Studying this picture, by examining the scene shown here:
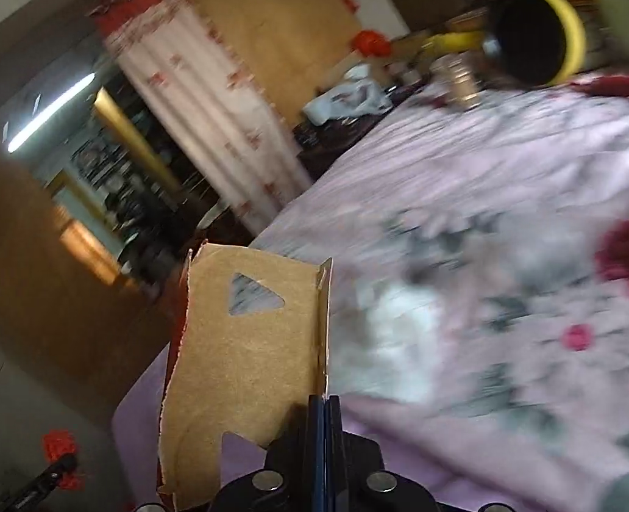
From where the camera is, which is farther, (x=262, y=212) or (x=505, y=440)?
(x=262, y=212)

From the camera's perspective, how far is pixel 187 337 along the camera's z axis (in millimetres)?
141

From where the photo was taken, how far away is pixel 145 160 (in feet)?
11.53

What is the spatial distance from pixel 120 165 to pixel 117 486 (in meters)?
3.71

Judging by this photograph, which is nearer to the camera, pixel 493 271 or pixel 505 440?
pixel 505 440

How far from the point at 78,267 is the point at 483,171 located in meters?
1.60

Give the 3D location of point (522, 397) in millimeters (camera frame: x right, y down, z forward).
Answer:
(105, 68, 157)

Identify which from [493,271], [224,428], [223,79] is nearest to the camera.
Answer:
[224,428]

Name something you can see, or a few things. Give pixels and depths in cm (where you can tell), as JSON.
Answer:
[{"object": "red net", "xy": [57, 443]}, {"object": "lilac flowered cloth", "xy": [475, 184], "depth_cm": 31.6}, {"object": "crumpled white tissue", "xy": [401, 324], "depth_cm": 23.4}, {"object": "yellow-rimmed pan", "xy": [536, 35], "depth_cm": 37.7}]

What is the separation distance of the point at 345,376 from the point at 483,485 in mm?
111

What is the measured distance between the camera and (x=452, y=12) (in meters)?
1.83

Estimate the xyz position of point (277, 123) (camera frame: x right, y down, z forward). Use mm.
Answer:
(-198, -707, 1902)

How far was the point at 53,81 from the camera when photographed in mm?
2110

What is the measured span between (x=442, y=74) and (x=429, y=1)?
6.602ft

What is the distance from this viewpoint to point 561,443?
0.13 m

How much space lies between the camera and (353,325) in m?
0.26

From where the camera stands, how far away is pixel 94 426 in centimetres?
112.0

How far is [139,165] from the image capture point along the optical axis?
360.7 centimetres
